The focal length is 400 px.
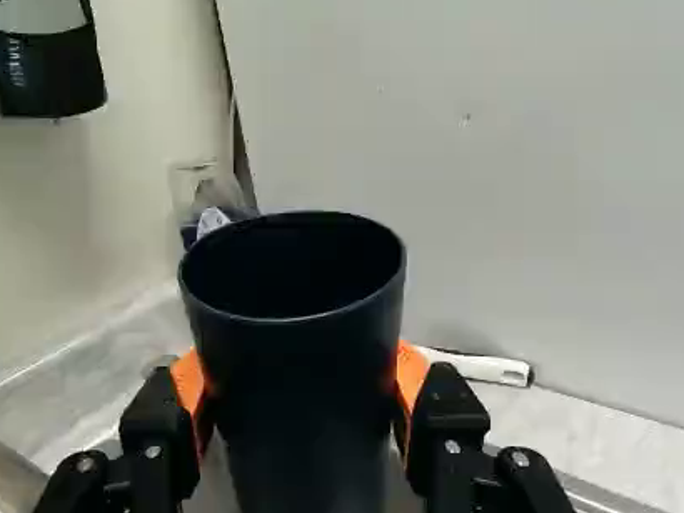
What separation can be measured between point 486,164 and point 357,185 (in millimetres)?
135

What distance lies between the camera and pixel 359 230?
0.162 metres

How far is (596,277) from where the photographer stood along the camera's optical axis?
1.158ft

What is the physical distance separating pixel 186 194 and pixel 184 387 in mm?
387

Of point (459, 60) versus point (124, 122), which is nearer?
point (459, 60)

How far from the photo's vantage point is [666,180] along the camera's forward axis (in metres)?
0.305

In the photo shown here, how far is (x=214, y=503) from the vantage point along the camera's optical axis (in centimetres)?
40.5

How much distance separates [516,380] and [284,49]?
0.418 meters

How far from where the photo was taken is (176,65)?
0.482m

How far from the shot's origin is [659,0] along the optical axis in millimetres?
273

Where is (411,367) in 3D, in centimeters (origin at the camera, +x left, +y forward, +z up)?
(-2.7, 16.0, -4.4)

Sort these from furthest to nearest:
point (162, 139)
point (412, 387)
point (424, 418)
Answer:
point (162, 139) > point (412, 387) > point (424, 418)

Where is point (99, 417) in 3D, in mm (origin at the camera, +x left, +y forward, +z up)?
(278, 420, -185)

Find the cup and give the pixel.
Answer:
(302, 443)

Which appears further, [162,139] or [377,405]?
[162,139]

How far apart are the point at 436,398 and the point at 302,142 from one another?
0.383 metres

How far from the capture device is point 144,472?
0.107 m

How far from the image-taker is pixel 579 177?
33.2 centimetres
